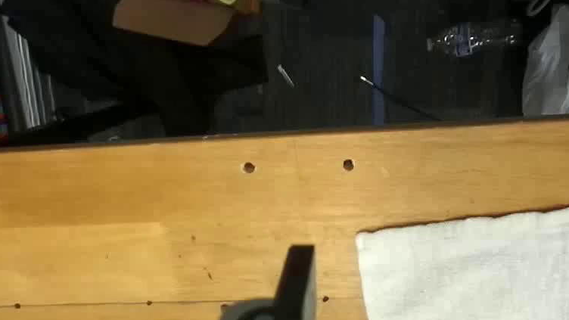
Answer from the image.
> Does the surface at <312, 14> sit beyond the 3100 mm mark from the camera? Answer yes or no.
No.
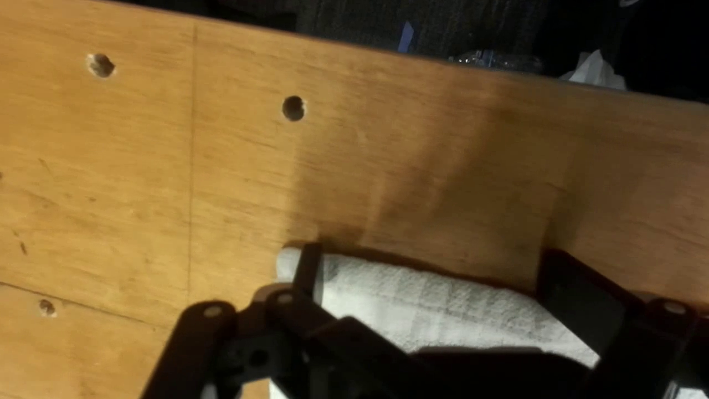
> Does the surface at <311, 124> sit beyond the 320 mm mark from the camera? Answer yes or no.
No.
